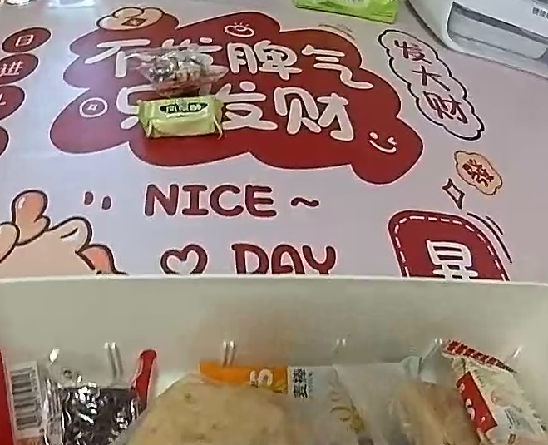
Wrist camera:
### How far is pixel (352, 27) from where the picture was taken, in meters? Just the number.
0.601

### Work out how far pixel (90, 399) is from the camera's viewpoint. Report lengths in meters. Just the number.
0.228

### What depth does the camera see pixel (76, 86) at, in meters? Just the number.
0.445

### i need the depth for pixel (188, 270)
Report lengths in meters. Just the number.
0.317

